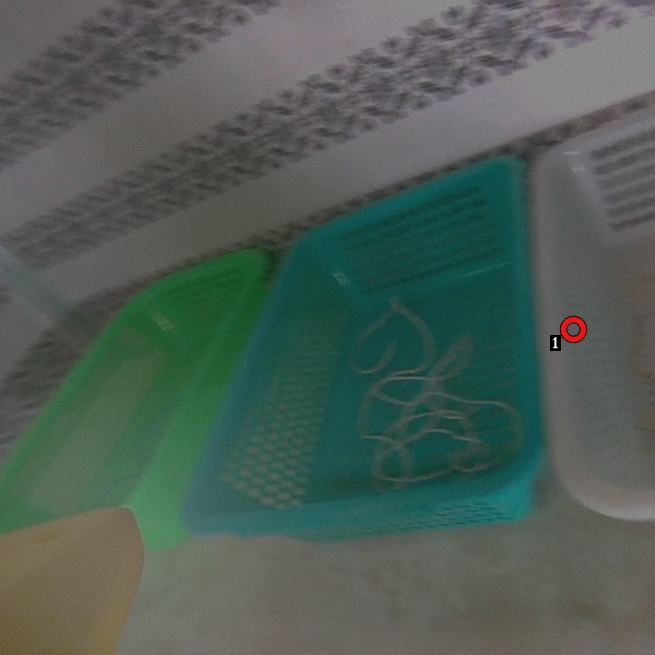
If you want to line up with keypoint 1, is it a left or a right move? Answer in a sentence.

To reach keypoint 1, the hand has to go right.

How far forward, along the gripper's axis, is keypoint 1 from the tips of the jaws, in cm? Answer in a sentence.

Projected onto the approach axis, the distance from the fingertips to keypoint 1 comes to 24.2cm.

